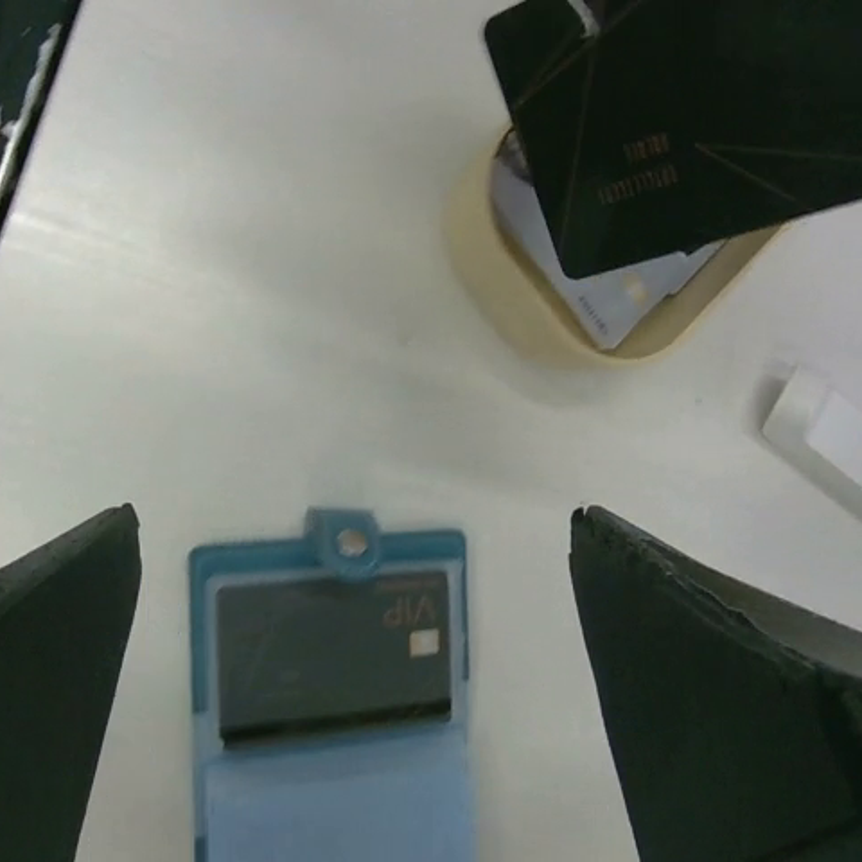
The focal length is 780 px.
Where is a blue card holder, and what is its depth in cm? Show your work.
Position in the image: (329, 789)
Opposite edges: (193, 689), (468, 684)
Size in the image = √((468 - 193)² + (689 - 684)²) = 275 px
Real size ≈ 10.0 cm
Distance from the camera = focal length · real size / size in the image = 780 · 10.0 / 275 = 28.4 cm
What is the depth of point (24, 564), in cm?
11.1
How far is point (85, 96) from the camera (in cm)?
26.1
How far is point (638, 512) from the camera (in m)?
0.322
